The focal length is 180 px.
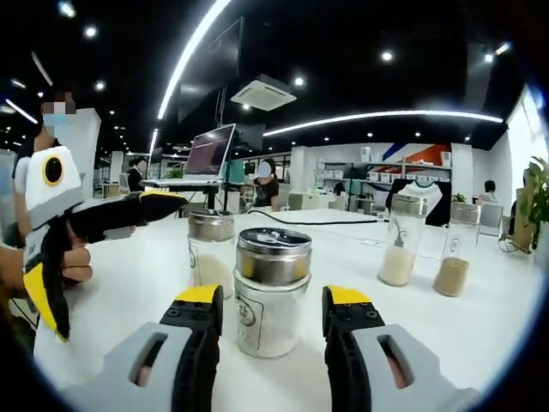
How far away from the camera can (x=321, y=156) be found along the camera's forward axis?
17.393 feet

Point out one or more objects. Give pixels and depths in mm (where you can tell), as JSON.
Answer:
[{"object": "white table", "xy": [480, 326]}, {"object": "seasoning bottle", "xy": [273, 292], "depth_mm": 83}, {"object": "black cable", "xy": [301, 223]}]

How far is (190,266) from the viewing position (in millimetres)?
224

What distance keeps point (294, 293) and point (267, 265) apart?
0.022 m

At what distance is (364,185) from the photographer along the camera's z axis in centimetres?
475.6

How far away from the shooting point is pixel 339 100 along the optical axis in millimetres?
3251

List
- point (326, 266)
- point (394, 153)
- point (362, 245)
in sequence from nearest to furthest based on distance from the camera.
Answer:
point (326, 266) → point (362, 245) → point (394, 153)

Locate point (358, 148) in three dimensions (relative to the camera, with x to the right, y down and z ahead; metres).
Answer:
(2.551, -1.704, 4.815)

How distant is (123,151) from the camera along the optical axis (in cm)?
443.6

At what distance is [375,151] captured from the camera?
455.4 cm

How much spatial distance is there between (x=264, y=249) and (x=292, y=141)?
19.896ft

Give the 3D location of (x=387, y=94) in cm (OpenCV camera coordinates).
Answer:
(224.7, -218.1, 253.0)

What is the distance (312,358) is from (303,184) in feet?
17.986

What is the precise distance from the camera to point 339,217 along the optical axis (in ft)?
2.583

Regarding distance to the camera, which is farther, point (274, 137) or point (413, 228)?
point (274, 137)

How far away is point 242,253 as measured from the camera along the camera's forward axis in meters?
0.089

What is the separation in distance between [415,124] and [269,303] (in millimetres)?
5229

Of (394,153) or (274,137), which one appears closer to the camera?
(394,153)
